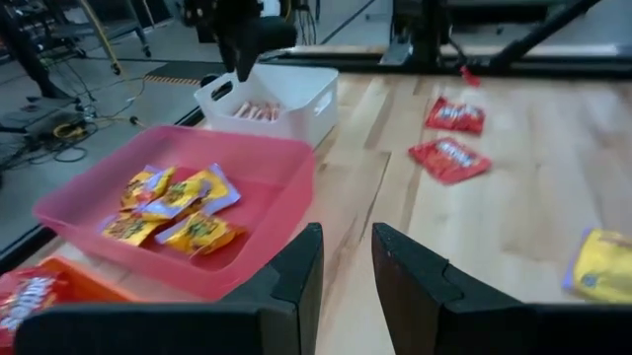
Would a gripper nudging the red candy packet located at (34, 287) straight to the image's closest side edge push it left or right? left
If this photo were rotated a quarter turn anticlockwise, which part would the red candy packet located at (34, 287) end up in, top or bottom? bottom
